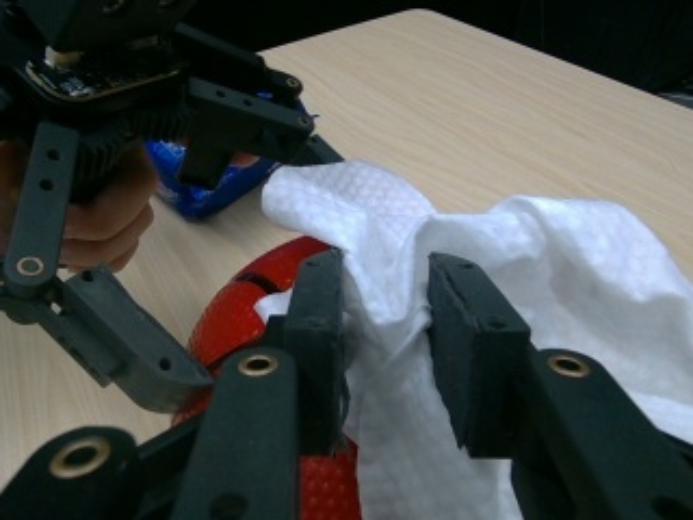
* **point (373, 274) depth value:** 100 millimetres
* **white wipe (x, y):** (533, 293)
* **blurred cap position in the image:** blurred cap not visible
